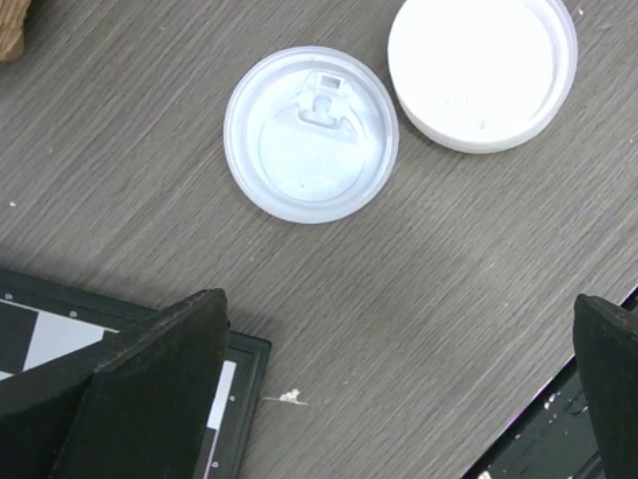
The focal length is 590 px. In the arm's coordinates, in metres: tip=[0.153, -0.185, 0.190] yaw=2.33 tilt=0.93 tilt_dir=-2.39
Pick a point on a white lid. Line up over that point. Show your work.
White lid: pixel (310, 118)
Going straight down, the gripper lands at: (400, 283)
Error right in the picture ≈ -0.049 m
Error up in the picture ≈ 0.091 m
Picture right, in the arm's axes = (cos(yaw), sin(yaw)) = (cos(2.33), sin(2.33)) = (-0.688, 0.725)
Picture up, in the arm's axes = (-sin(yaw), cos(yaw)) = (-0.725, -0.688)
Move = error right × picture right + error up × picture up = -0.049 × (-0.688, 0.725) + 0.091 × (-0.725, -0.688) = (-0.032, -0.098) m
Goal = tip + move = (0.153, -0.185) + (-0.032, -0.098) = (0.121, -0.283) m
Length of the move = √((-0.032)² + (-0.098)²) = 0.103 m
Lined up already (within 0.02 m)? 0.103 ≥ 0.02, so no
